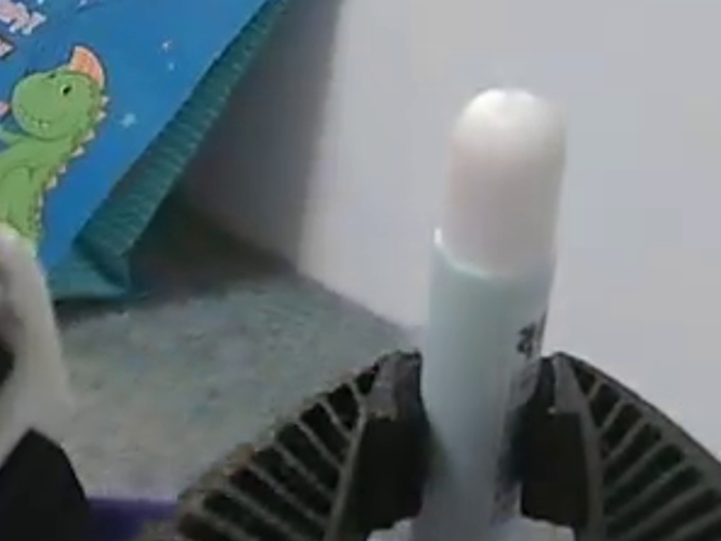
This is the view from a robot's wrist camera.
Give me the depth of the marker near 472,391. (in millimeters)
about 118 millimeters
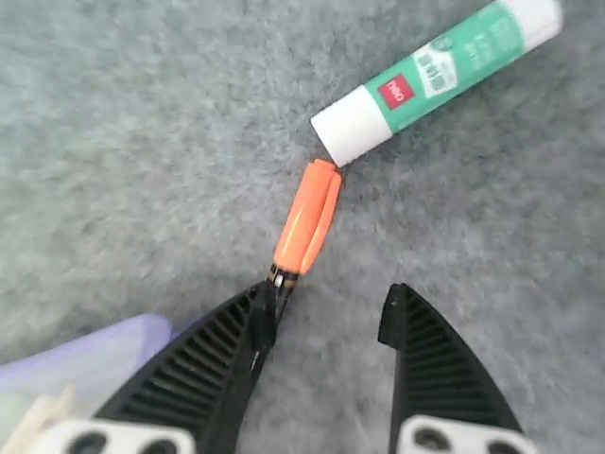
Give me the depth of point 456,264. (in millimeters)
about 159 millimeters
